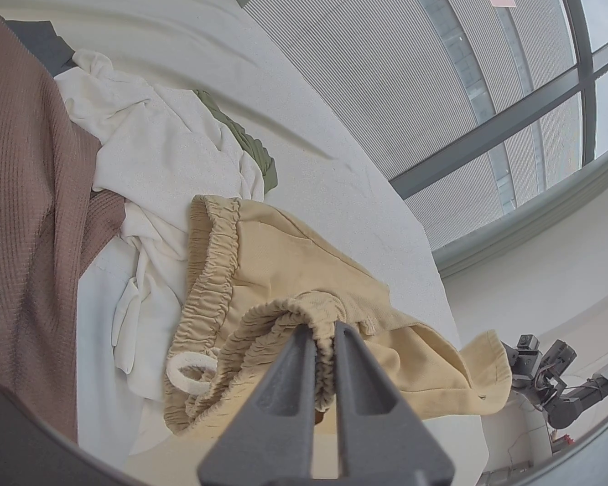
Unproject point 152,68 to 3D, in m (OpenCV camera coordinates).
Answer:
(-0.203, -0.215, 0.222)

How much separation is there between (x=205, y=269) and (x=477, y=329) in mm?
2208

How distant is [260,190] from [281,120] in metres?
0.267

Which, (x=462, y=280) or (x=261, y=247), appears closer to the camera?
(x=261, y=247)

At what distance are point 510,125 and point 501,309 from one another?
4.687 ft

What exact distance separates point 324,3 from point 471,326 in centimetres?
241.0

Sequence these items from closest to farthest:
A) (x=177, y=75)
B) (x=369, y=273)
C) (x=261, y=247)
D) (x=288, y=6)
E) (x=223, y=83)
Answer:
(x=261, y=247)
(x=177, y=75)
(x=223, y=83)
(x=369, y=273)
(x=288, y=6)

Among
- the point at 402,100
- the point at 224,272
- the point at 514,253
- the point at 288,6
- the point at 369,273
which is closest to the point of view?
the point at 224,272

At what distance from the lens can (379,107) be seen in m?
1.092

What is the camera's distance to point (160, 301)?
14.1 centimetres

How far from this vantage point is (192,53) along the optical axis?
298 millimetres

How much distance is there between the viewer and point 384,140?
4.094 ft

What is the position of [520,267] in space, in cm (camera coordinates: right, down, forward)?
(179.0, 28.0, 152.6)

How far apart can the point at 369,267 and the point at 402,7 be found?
1167mm

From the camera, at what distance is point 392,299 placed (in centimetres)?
53.2

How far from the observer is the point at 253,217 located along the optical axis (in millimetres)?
197

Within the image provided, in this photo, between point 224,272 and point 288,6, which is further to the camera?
point 288,6

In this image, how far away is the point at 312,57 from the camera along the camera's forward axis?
894mm

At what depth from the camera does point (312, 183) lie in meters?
0.464

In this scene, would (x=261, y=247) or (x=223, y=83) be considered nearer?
(x=261, y=247)

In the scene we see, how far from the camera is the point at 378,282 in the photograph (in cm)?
50.5

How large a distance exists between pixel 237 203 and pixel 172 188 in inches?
2.09

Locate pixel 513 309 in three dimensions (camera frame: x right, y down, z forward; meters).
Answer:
(1.646, 0.604, 1.474)
